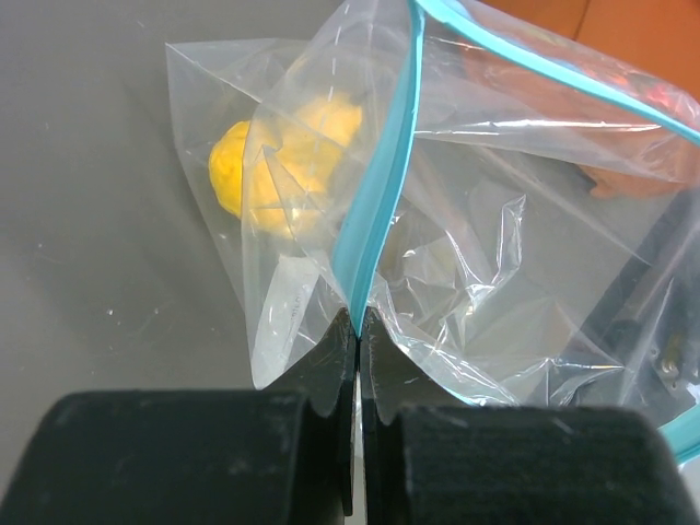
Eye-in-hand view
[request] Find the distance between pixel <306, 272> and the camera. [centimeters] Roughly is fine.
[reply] Approx. 24cm
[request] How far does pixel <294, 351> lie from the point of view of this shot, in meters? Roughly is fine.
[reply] Approx. 0.24m
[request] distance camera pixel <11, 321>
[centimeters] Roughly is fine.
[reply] Approx. 19cm
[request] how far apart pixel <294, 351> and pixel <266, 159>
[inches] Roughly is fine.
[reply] Approx. 4in
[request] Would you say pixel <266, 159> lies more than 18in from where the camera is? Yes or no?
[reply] No
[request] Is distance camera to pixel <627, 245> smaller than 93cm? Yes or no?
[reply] Yes
